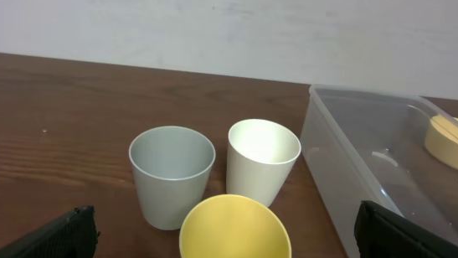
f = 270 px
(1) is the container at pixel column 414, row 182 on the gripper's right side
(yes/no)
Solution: yes
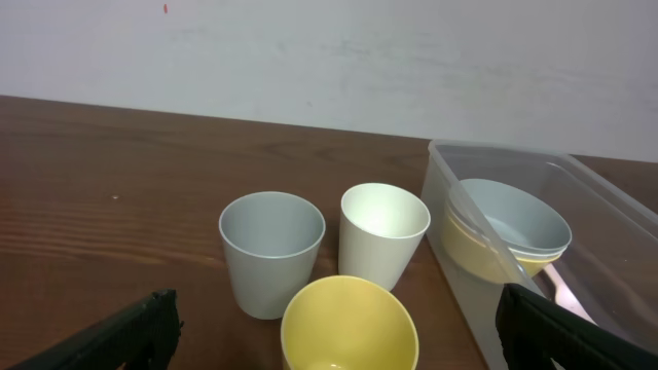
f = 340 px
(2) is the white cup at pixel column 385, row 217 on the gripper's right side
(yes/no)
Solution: yes
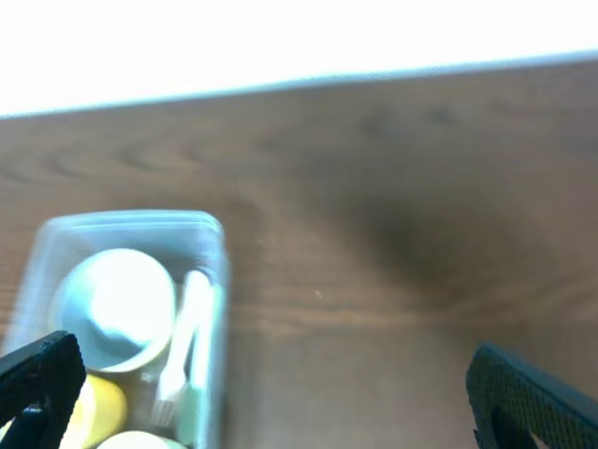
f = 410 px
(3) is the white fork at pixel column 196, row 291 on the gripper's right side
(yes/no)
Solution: no
